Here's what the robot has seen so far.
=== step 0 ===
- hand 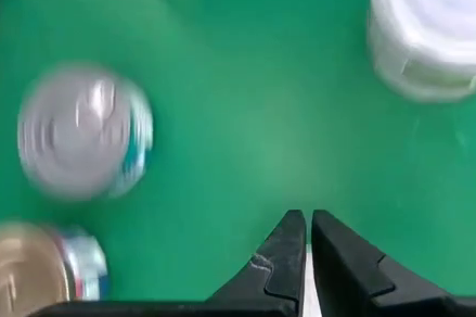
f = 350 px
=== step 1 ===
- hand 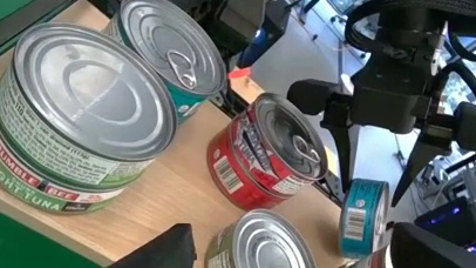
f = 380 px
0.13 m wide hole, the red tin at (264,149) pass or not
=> Yep.
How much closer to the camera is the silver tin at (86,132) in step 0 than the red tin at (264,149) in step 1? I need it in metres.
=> 0.052 m.
